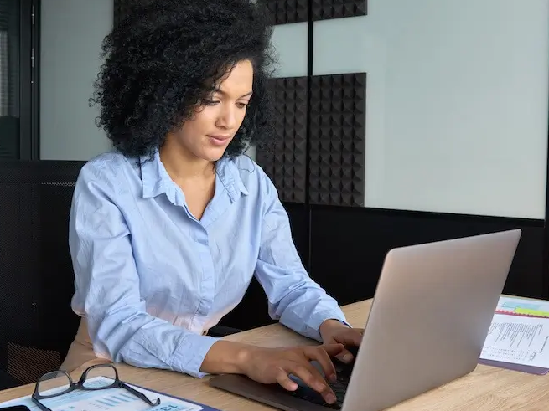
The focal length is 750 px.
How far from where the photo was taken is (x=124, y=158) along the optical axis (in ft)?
5.36

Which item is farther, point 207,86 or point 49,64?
point 49,64

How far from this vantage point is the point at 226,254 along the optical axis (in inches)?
65.6

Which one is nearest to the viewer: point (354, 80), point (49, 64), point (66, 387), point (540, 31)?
point (66, 387)

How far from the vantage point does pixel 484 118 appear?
2646 millimetres

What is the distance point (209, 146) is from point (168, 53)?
23cm

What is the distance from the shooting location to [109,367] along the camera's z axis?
4.13 ft

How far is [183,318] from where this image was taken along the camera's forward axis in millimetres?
1640

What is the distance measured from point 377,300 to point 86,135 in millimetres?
3496

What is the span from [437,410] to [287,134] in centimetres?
217

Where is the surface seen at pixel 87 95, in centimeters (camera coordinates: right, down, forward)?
(-105, -61, 418)

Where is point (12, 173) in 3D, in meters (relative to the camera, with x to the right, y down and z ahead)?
(-0.64, -0.08, 1.82)

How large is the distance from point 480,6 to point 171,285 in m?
1.67

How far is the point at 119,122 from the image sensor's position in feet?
5.79

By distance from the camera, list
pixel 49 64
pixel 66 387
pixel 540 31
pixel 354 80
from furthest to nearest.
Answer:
pixel 49 64 → pixel 354 80 → pixel 540 31 → pixel 66 387

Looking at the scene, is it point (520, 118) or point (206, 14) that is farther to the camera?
point (520, 118)

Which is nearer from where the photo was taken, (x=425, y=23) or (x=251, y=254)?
(x=251, y=254)

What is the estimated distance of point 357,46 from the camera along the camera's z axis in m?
2.97

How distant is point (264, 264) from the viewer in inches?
69.1

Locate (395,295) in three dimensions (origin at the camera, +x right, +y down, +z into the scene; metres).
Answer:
(0.15, 0.11, 0.94)

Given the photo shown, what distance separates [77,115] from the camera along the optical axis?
423 centimetres

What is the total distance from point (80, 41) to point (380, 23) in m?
2.01

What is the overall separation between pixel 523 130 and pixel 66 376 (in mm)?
1906
